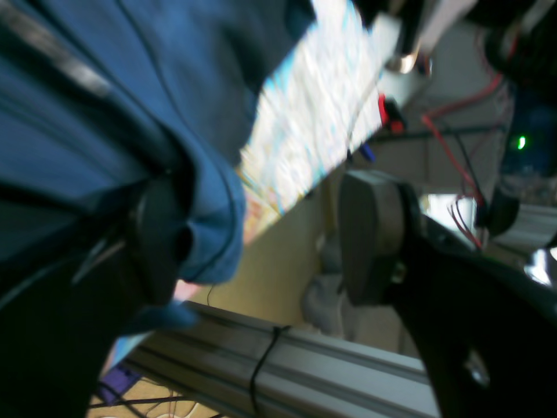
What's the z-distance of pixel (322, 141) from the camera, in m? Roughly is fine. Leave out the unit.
0.37
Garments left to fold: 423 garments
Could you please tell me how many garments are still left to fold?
There are 423 garments left to fold.
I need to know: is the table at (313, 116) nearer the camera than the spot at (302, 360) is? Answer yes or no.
No
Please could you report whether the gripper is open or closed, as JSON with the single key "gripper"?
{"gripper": "open"}
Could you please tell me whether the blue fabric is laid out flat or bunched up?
The blue fabric is bunched up, with loose folds.
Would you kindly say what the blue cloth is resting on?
The blue cloth is resting on a surface with a colourful, patterned covering.
